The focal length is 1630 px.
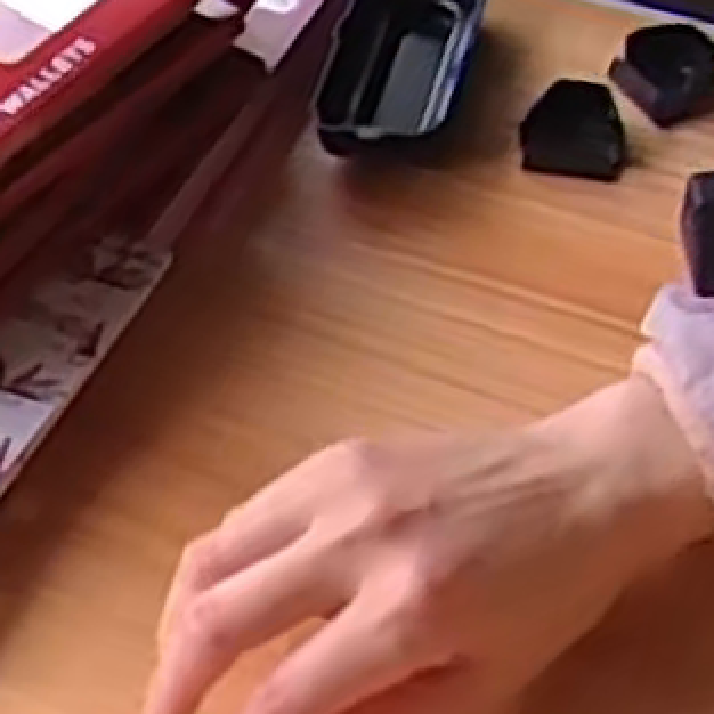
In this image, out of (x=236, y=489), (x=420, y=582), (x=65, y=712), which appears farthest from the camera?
(x=236, y=489)

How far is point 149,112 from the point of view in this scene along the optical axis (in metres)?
0.586

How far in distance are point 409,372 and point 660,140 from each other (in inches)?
5.50

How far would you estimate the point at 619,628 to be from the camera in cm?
49.1

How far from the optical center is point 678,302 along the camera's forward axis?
18.89 inches

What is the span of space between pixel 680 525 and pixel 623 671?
51 mm

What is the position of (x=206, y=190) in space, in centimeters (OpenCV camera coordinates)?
(-5.5, -6.1, 59.7)

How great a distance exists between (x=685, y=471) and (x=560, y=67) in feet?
0.778

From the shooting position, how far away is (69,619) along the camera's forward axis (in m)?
0.518

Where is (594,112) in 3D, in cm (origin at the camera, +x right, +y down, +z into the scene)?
(9.0, -9.2, 60.8)

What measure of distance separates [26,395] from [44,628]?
0.078 metres

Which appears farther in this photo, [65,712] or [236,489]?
[236,489]

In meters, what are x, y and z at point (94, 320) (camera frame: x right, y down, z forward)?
(-0.090, -0.013, 0.561)

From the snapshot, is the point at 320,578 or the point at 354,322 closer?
the point at 320,578

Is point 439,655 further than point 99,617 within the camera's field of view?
No

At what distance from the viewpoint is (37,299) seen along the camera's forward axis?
567 mm

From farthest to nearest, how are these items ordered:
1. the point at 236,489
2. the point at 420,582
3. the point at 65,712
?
the point at 236,489, the point at 65,712, the point at 420,582

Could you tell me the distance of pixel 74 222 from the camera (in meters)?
0.577

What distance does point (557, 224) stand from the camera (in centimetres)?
59.9

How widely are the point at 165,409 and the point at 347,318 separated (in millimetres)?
73

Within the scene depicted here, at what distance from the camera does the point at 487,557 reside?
0.435m

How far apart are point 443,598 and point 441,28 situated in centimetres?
33.9

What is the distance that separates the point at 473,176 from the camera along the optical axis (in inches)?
24.04
